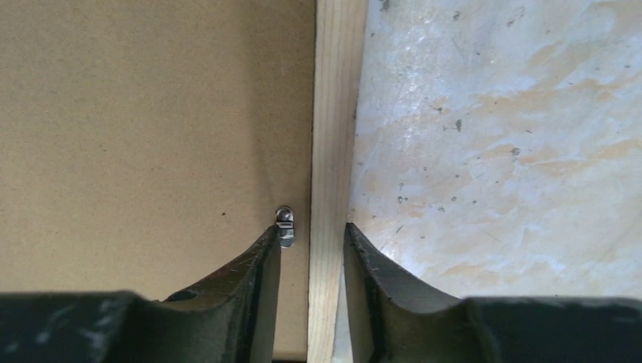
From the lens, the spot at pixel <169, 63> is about 11.6 cm away.
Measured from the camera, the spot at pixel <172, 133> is 13.0 cm away.
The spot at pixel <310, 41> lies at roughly 11.3 cm from the camera.
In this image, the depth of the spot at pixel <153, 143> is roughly 13.2 cm.
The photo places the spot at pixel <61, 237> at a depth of 15.7 cm.
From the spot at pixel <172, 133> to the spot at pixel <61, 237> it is 8.5 cm.
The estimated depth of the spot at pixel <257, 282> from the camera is 8.3 cm.
